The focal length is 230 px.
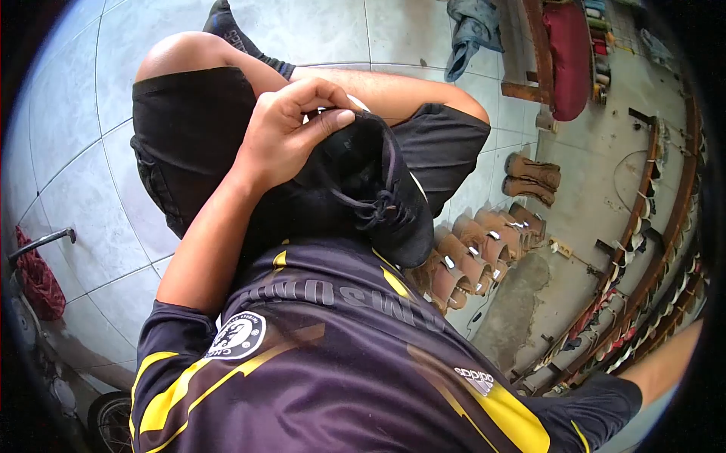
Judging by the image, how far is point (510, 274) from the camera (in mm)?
1671

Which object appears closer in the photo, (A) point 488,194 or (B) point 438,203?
(B) point 438,203

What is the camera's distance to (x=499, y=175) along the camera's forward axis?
0.954 meters

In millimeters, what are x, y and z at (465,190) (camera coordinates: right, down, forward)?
(396, -114, 819)

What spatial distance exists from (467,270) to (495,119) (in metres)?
0.632

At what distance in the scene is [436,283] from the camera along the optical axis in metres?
0.625

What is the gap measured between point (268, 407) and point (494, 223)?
0.989m

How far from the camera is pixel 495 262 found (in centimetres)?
69.7

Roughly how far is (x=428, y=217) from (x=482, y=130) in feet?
0.591

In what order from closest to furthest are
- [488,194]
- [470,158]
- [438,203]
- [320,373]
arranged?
[320,373] → [470,158] → [438,203] → [488,194]

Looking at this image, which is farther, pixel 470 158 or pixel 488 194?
pixel 488 194

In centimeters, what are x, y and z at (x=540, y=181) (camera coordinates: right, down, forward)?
(87.7, -18.9, 88.1)

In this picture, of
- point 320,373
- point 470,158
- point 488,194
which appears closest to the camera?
point 320,373

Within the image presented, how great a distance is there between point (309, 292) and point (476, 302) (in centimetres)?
177.4

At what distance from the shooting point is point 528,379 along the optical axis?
1.592 metres

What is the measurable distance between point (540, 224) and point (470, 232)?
2.066 feet

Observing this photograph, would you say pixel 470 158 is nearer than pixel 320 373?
No

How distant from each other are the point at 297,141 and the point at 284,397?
0.202m

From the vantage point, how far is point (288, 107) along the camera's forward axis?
0.577ft

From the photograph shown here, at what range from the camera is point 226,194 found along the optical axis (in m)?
0.204

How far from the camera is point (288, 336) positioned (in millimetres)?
149

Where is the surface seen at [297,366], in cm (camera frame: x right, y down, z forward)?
(-4.0, 9.1, 12.1)

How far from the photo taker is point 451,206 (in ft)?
2.672
